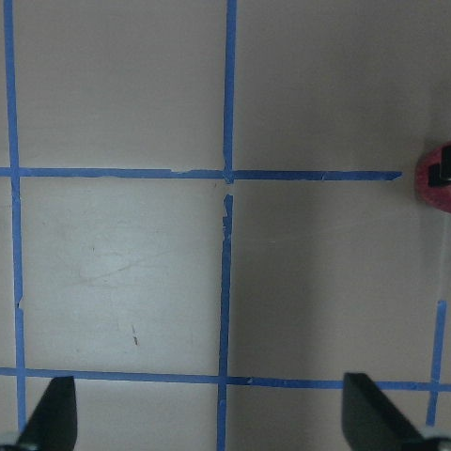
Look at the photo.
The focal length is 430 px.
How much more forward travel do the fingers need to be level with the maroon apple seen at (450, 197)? 10.5in
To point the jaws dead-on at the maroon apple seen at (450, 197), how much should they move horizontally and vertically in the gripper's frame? 10.1in to the right, 2.3in up
